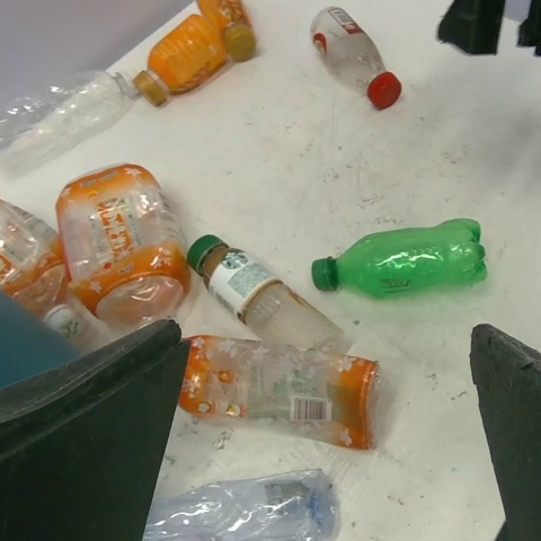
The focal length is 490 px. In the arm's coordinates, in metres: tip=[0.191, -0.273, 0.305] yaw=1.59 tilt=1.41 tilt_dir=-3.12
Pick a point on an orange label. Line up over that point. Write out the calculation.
Orange label: pixel (116, 196)
Spot straight below the gripper: (357, 474)
Gap right in the image ≈ -0.228 m
Gap up in the image ≈ 0.240 m
Image right, in the arm's axes = (cos(yaw), sin(yaw)) = (cos(1.59), sin(1.59)) = (-0.019, 1.000)
Image up, in the arm's axes = (-sin(yaw), cos(yaw)) = (-1.000, -0.019)
Move = gap right × image right + gap up × image up = -0.228 × (-0.019, 1.000) + 0.240 × (-1.000, -0.019) = (-0.236, -0.233) m
New position = tip + move = (0.191, -0.273) + (-0.236, -0.233) = (-0.045, -0.506) m
Length of the move = √((-0.236)² + (-0.233)²) = 0.332 m
Lined up already (within 0.02 m)? 0.332 ≥ 0.02, so no
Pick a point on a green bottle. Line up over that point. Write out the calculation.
Green bottle: pixel (405, 259)
Spot straight below the gripper: (357, 474)
Gap right in the image ≈ 0.046 m
Gap up in the image ≈ 0.171 m
Image right, in the arm's axes = (cos(yaw), sin(yaw)) = (cos(1.59), sin(1.59)) = (-0.019, 1.000)
Image up, in the arm's axes = (-sin(yaw), cos(yaw)) = (-1.000, -0.019)
Move = gap right × image right + gap up × image up = 0.046 × (-0.019, 1.000) + 0.171 × (-1.000, -0.019) = (-0.172, 0.043) m
New position = tip + move = (0.191, -0.273) + (-0.172, 0.043) = (0.019, -0.230) m
Length of the move = √((-0.172)² + 0.043²) = 0.177 m
Lined up already (within 0.02 m)? 0.177 ≥ 0.02, so no
